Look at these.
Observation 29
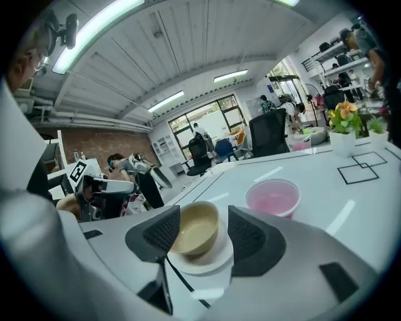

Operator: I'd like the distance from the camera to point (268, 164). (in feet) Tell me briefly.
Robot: 1.0 ft from the camera.
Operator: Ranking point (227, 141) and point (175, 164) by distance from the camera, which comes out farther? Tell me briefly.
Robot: I think point (175, 164).
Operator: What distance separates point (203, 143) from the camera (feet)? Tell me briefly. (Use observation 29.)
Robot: It's about 7.5 ft away.
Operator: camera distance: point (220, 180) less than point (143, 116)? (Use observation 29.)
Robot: Yes
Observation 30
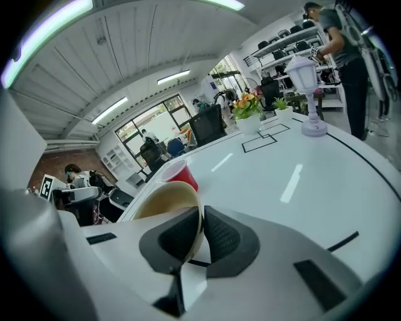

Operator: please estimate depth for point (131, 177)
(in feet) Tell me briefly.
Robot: Roughly 11.4 ft.
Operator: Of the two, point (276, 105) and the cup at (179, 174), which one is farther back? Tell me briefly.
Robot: Point (276, 105) is further.
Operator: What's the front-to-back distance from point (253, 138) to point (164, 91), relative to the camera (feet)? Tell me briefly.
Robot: 10.7 ft farther.
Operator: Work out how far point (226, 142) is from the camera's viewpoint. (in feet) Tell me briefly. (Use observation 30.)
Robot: Point (226, 142) sits about 1.3 ft away.
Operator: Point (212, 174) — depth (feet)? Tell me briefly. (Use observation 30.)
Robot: Estimated at 0.8 ft.
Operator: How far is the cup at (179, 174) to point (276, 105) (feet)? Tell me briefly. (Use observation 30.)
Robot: Estimated: 1.3 ft.
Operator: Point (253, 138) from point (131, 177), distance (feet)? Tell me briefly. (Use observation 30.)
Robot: About 14.8 ft apart.
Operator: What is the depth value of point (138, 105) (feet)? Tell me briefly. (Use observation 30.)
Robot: Roughly 10.6 ft from the viewpoint.
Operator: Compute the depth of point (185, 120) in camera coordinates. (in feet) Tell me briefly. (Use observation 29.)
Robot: I'd say 13.6 ft.
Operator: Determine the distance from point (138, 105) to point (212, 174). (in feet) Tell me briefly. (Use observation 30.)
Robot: Roughly 15.2 ft.
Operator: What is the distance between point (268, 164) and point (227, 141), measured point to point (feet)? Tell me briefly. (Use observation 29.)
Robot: ~6.2 ft
